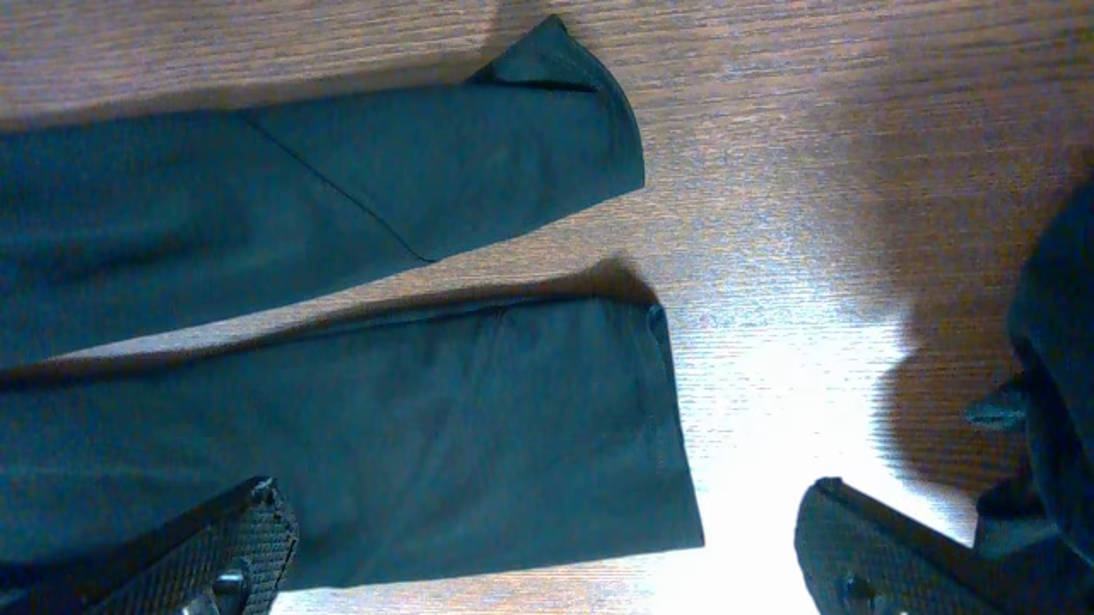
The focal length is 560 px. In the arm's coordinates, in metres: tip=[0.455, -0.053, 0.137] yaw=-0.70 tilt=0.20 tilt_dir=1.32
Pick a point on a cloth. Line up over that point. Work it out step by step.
Cloth: pixel (192, 219)
Where the gripper would land: (573, 306)
Offset right in the image ≈ -0.162 m
Offset up in the image ≈ 0.035 m
Image right, in the arm's axes = (cos(yaw), sin(yaw)) = (cos(-0.70), sin(-0.70)) = (0.765, -0.644)
Image up, in the arm's axes = (-sin(yaw), cos(yaw)) = (0.644, 0.765)
Move = offset right × image right + offset up × image up = -0.162 × (0.765, -0.644) + 0.035 × (0.644, 0.765) = (-0.101, 0.131) m
Goal = tip + move = (0.455, -0.053) + (-0.101, 0.131) = (0.354, 0.078) m
Distance to move = √((-0.101)² + 0.131²) = 0.165 m
Already lined up (within 0.02 m)? 0.165 ≥ 0.02, so no
